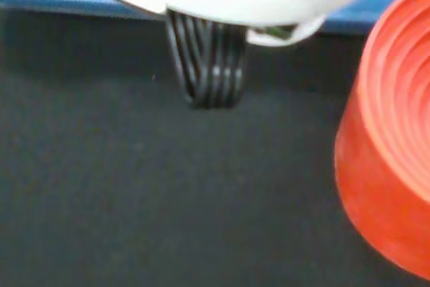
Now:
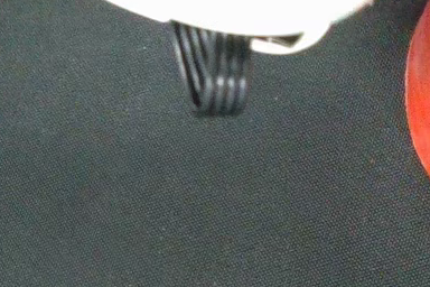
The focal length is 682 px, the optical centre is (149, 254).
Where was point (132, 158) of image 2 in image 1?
[134, 228]
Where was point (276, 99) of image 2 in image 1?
[241, 179]
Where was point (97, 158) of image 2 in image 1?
[108, 229]
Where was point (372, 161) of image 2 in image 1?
[316, 222]
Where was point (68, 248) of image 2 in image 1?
out of view
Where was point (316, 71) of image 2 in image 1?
[269, 158]
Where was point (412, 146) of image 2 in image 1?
[345, 210]
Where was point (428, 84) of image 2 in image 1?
[350, 164]
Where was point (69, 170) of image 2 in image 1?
[86, 239]
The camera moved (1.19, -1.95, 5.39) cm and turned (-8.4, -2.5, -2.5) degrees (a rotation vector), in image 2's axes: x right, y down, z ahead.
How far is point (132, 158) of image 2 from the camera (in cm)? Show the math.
Match in image 1: (134, 228)
Lens distortion: small
Without the rotation = (134, 228) rotated by (8.4, 2.5, 2.5) degrees = (167, 127)
Shift in x = 167 - 132 = 35 px
Pixels from centre = 167 - 149 = 18 px
Depth = (focal length · move right - pixels from centre · move ahead) / shift = (682 · 1.19 - 18 · 5.39) / 35 = (811.58 - 97.02) / 35 = 714.56 / 35 = 20.4 cm
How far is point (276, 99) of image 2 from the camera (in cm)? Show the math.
Match in image 1: (241, 179)
Lens distortion: small
Without the rotation = (241, 179) rotated by (8.4, 2.5, 2.5) degrees = (280, 79)
Shift in y = 79 - 99 = -20 px
Pixels from centre = 79 - 254 = -175 px
Depth = (focal length · move down - pixels from centre · move ahead) / shift = (682 · (-1.95) - (-175) · 5.39) / (-20) = (-1329.9 - (-943.25)) / (-20) = -386.65 / (-20) = 19.3 cm
